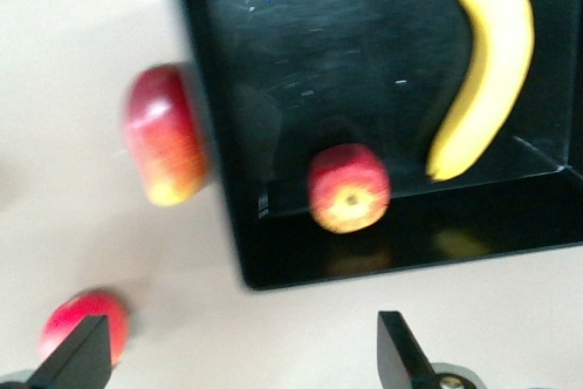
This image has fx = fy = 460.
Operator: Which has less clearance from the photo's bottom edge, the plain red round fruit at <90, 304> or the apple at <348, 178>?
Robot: the plain red round fruit
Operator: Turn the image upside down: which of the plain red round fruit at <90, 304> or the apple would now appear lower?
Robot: the apple
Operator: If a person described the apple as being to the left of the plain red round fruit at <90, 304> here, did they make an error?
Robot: yes
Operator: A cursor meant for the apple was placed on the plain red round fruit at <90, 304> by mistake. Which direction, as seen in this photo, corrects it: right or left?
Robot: right
